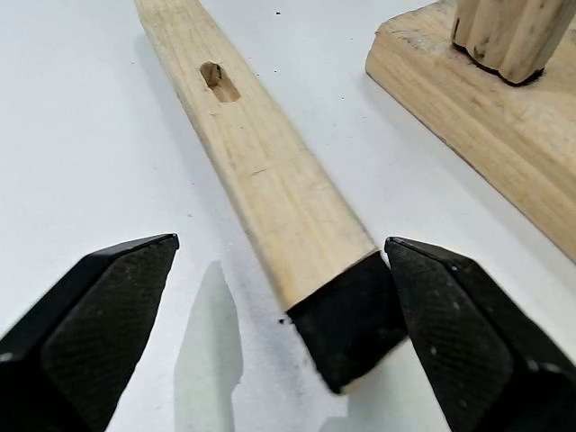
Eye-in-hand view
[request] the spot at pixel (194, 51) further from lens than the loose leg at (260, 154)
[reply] yes
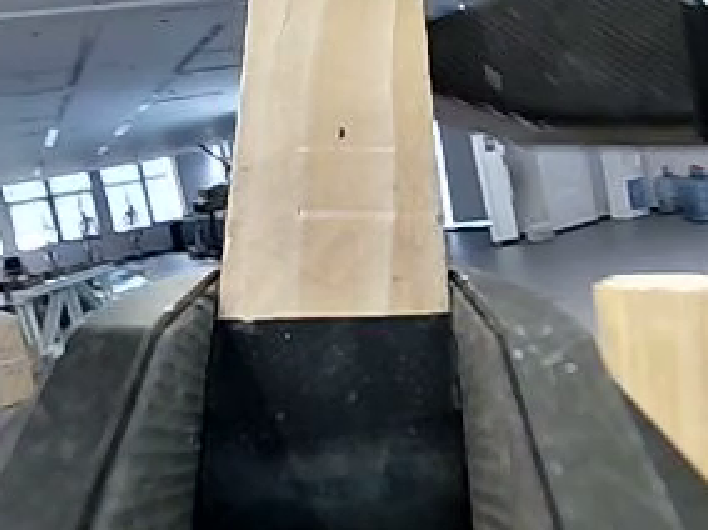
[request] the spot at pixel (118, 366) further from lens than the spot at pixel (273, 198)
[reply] no
